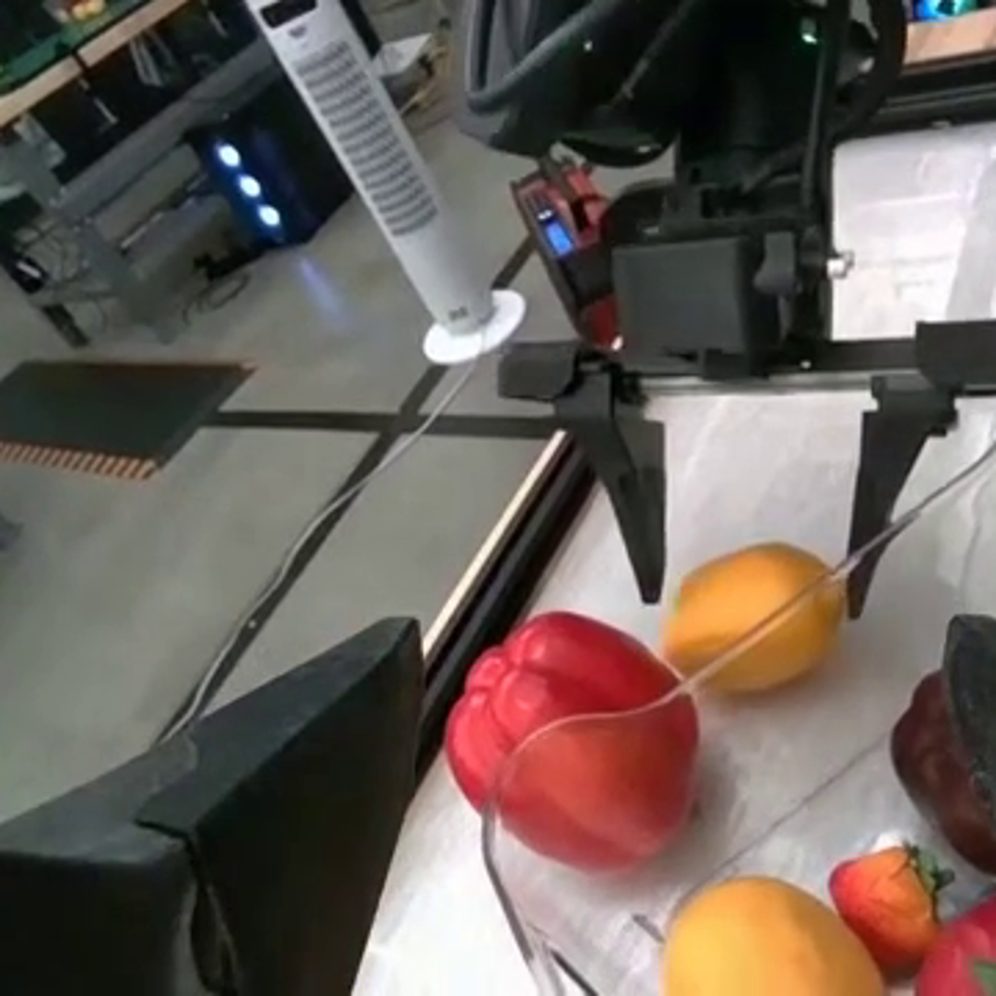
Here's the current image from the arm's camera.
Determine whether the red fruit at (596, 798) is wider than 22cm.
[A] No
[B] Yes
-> A
